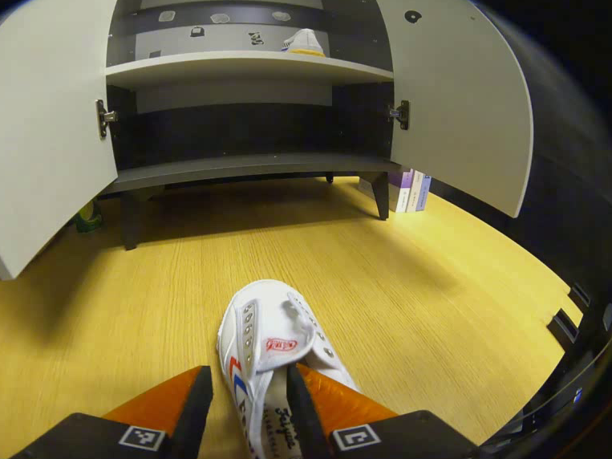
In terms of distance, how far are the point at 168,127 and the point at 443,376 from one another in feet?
2.33

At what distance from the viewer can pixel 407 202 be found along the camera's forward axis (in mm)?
545

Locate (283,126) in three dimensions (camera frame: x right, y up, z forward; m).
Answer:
(-0.045, 0.298, 0.605)

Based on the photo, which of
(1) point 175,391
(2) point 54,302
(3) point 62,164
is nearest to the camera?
(1) point 175,391

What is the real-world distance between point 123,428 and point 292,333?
13.5 cm

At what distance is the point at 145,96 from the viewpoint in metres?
0.44

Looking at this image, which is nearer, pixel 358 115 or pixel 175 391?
pixel 175 391

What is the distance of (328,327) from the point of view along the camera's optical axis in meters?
0.26

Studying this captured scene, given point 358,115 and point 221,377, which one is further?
point 358,115

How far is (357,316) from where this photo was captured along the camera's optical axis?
0.908 ft

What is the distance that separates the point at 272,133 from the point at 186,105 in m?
0.23

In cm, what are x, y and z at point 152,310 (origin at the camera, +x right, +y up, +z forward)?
(-17.4, -10.7, 24.4)

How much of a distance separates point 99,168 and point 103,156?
27 mm

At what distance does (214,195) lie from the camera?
574 millimetres

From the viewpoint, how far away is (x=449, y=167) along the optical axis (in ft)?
1.06

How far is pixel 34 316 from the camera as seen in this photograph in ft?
0.57

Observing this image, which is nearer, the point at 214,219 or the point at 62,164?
the point at 62,164

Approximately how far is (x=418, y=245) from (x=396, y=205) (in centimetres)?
13.9

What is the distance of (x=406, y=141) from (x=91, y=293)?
1.806 feet

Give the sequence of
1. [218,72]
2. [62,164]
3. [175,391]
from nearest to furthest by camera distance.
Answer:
[175,391], [62,164], [218,72]

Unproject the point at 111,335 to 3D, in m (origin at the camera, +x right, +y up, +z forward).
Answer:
(-0.207, -0.132, 0.196)

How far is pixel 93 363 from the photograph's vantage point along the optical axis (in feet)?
0.52

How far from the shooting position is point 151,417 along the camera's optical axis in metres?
0.07
